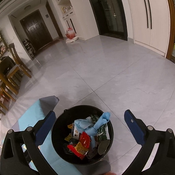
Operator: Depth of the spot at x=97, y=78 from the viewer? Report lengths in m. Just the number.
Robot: 0.890
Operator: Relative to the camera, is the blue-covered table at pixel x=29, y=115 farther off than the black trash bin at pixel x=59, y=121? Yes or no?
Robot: yes
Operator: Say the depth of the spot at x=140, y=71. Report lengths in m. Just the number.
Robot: 0.773
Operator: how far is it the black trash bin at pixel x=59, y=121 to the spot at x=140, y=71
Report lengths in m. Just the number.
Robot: 0.899
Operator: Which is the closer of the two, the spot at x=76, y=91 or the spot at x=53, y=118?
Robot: spot at x=53, y=118
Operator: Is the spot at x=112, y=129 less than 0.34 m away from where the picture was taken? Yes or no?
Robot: yes
